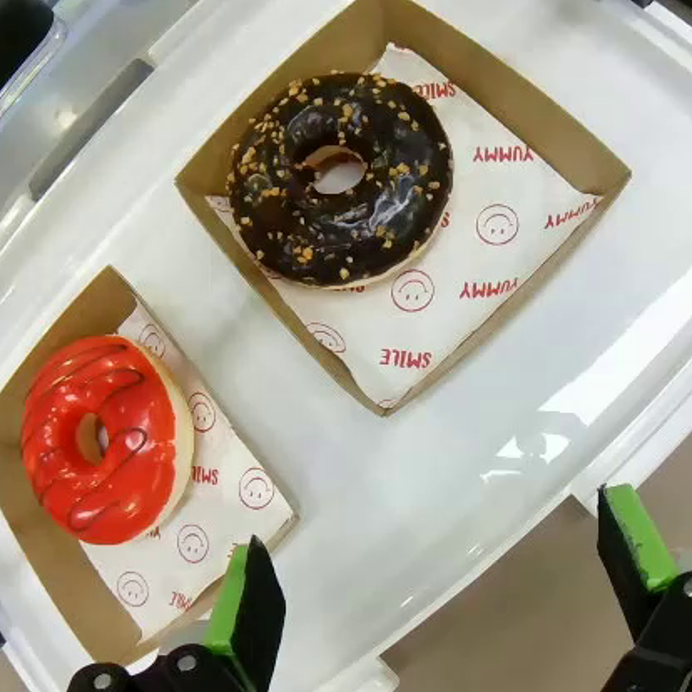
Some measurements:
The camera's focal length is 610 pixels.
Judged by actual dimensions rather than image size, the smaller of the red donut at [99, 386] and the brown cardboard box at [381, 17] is the red donut.
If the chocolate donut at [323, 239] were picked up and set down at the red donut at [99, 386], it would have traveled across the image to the left.
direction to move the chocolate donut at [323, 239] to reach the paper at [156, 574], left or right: left
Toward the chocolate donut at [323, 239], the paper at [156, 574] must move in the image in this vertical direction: up.
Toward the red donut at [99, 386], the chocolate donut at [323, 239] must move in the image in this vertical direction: down.
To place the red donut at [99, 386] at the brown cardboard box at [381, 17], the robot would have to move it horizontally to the right in the image.
